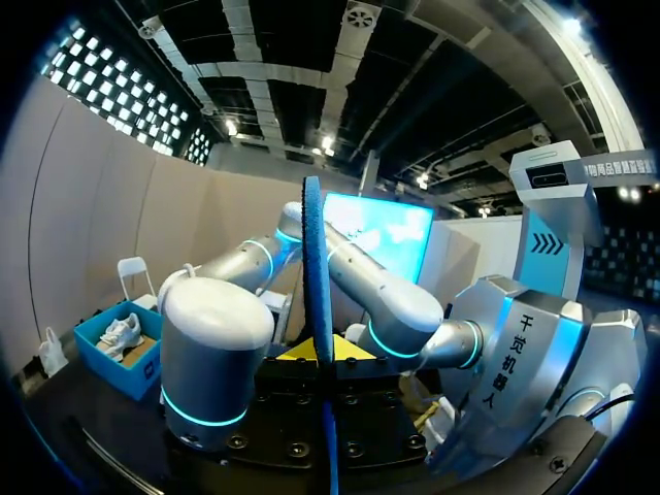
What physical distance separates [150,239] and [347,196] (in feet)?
7.59

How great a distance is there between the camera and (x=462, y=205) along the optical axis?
26.006 ft

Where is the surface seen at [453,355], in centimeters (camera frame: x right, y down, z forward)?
(27.7, 22.8, 38.6)

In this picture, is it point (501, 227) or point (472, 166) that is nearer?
point (501, 227)

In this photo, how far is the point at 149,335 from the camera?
0.66m

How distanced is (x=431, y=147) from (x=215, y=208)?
21.780 ft

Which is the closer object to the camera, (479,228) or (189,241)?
(189,241)

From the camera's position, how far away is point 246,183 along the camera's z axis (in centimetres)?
240.4

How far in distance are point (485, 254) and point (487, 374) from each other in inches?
110.89

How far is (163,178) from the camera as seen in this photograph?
191.2cm

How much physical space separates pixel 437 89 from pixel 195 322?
19.645 feet

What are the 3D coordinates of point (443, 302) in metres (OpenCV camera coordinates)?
(1.451, 0.630, 2.412)

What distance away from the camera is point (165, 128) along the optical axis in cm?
458.8

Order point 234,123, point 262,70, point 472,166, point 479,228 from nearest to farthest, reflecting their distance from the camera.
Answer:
1. point 479,228
2. point 262,70
3. point 472,166
4. point 234,123

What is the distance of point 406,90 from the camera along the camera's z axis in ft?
13.41

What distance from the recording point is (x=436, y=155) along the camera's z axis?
622.8 centimetres

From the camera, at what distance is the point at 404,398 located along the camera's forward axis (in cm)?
182.3
